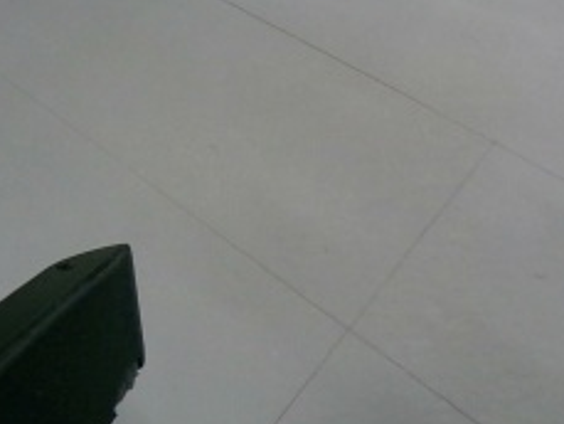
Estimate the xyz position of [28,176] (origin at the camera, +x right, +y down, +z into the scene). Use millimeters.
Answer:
(-102, -14, 234)

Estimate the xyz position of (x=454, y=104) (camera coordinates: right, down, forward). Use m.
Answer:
(0.070, -0.044, 0.212)

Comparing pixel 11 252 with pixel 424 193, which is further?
pixel 11 252

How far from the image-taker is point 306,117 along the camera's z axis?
223mm

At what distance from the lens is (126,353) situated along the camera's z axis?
0.09m

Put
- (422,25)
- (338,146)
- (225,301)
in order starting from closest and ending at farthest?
1. (225,301)
2. (338,146)
3. (422,25)

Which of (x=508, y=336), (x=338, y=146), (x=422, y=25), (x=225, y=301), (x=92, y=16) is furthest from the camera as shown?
(x=92, y=16)

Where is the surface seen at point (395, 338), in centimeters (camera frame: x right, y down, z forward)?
(3.8, 4.2, 17.3)

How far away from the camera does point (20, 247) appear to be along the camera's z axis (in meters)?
0.22

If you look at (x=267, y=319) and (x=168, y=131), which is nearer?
(x=267, y=319)

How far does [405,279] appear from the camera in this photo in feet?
0.60

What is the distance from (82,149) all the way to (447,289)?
159 millimetres

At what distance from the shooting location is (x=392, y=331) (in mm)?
174

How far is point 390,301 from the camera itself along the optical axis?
17.9 cm

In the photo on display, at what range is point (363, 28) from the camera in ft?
0.79

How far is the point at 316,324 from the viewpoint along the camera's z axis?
0.592 feet

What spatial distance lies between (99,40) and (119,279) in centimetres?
20.7

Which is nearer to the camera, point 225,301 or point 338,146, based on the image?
point 225,301

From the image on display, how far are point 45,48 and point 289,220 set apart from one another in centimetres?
15.3

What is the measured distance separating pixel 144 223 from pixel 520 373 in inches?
5.74

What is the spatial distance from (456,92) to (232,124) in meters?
0.09

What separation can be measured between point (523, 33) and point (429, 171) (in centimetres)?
8.2

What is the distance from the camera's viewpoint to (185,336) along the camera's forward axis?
0.617 feet
